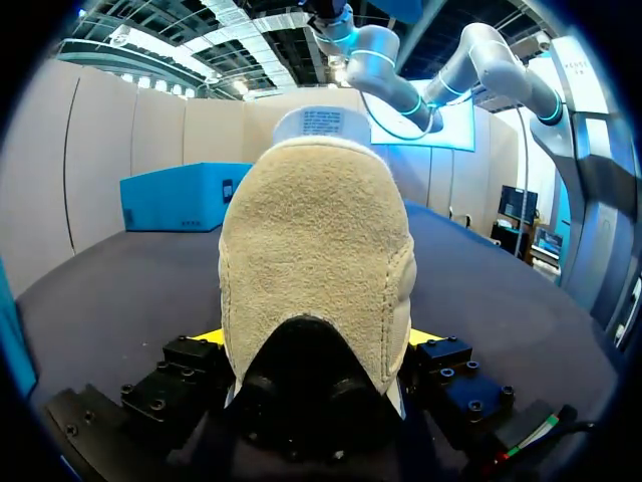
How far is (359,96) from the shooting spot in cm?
190.7

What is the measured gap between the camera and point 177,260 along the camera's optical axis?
0.850ft

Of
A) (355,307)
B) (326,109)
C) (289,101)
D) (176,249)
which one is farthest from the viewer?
(289,101)

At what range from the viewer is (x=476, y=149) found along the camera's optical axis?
5.523ft

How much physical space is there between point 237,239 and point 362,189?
0.043 meters

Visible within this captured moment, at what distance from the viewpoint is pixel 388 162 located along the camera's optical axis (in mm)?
2035

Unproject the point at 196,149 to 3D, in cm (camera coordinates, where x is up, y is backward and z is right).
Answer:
(115.7, -203.2, -145.9)

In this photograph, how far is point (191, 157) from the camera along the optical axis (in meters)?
2.020

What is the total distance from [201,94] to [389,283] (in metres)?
7.368

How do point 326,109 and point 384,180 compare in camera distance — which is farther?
point 326,109

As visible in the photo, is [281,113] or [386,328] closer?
[386,328]

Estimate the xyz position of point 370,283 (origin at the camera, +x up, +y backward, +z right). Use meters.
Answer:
(-0.011, -0.062, 0.016)

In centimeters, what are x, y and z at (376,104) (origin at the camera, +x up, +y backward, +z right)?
(138.2, -169.0, 56.6)

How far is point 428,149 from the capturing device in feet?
6.033

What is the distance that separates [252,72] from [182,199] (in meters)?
6.409

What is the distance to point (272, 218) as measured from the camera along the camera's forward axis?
63 mm

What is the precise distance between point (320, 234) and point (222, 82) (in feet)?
23.294

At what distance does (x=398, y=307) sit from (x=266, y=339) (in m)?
0.044

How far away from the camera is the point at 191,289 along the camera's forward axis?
0.641 ft

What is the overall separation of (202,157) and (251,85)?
15.448 ft

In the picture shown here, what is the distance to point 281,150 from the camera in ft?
0.205

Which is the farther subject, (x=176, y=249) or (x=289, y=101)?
(x=289, y=101)

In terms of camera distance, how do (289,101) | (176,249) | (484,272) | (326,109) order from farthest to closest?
(289,101) → (176,249) → (484,272) → (326,109)
